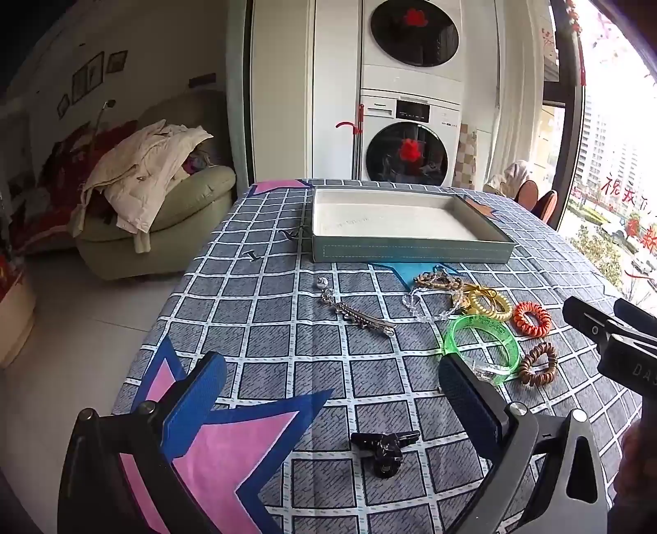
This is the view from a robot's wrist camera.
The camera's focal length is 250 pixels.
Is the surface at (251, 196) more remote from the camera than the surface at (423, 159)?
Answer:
No
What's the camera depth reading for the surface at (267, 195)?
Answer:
53.3 cm
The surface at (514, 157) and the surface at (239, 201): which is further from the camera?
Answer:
The surface at (514, 157)
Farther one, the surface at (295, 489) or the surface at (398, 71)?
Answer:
The surface at (398, 71)
